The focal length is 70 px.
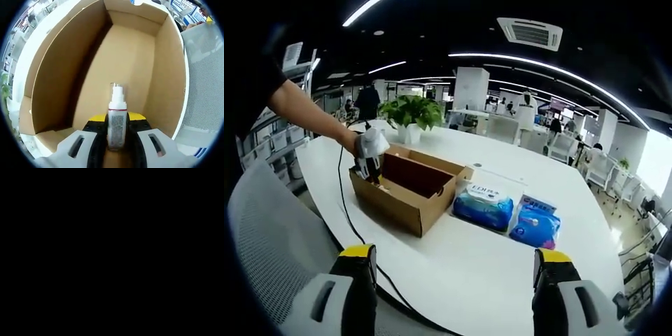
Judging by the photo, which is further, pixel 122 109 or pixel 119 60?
pixel 119 60

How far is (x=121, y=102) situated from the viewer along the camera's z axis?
0.106 m

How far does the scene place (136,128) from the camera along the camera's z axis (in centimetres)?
6.4

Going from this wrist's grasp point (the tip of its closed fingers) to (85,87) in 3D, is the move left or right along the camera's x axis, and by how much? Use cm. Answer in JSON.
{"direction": "left", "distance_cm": 5.3}

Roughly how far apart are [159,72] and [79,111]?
0.162 metres

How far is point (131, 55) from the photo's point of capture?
0.488 ft

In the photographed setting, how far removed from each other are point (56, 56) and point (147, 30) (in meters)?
0.209

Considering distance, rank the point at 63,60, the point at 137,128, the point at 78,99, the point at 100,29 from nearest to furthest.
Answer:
the point at 137,128, the point at 63,60, the point at 78,99, the point at 100,29

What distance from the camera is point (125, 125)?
0.312 feet

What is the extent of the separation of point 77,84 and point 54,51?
0.268ft

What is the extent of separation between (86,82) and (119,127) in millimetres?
99

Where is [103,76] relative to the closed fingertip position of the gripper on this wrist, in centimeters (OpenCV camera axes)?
(-2.0, -5.9, 1.4)

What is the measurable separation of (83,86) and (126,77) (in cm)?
8.6

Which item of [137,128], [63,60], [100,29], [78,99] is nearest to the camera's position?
[137,128]

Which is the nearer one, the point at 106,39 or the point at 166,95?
the point at 166,95

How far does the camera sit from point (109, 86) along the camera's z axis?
5.32 inches

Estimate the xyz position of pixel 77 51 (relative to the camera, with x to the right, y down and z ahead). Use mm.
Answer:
(-67, -53, 112)

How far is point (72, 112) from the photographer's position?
4.85 inches

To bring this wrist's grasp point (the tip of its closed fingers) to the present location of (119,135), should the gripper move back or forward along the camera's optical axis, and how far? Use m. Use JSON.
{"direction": "back", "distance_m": 0.035}

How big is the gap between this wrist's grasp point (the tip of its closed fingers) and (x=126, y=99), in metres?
0.029

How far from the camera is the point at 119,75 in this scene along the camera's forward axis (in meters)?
0.140

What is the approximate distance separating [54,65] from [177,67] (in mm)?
155

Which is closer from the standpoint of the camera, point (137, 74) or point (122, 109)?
point (122, 109)

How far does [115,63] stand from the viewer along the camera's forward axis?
0.471ft

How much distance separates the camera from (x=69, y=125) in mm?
117

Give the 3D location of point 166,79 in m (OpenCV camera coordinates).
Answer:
(0.070, -0.003, 0.084)

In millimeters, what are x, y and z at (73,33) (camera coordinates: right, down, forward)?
(-64, -75, 83)
